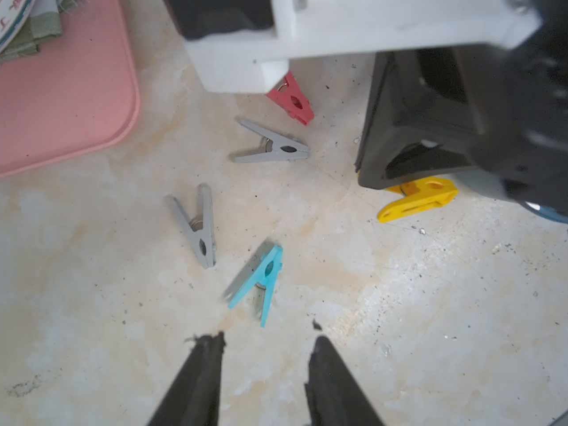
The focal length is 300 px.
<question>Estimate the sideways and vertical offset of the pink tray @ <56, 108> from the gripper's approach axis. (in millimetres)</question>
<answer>Move 153mm to the left and 26mm up.</answer>
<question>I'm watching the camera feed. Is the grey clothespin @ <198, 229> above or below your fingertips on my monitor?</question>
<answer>In the camera image, the grey clothespin @ <198, 229> is above the fingertips.</answer>
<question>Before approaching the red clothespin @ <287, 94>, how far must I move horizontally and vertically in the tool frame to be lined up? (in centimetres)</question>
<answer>Go 2.4cm to the right and 3.9cm up.</answer>
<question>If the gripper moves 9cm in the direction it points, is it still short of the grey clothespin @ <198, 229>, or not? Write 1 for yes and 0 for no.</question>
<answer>1</answer>
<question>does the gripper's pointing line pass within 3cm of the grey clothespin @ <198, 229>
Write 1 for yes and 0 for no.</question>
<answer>0</answer>
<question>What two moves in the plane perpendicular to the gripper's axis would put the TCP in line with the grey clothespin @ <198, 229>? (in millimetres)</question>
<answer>Shift 40mm to the left and 43mm down.</answer>
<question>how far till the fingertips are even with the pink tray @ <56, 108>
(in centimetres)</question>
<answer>Approx. 16.5cm.</answer>
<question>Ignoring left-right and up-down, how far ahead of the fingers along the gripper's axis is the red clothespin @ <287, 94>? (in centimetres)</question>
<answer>I'd say 15.2cm.</answer>
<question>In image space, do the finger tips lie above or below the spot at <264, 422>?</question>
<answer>In the picture, the finger tips are above the spot at <264, 422>.</answer>
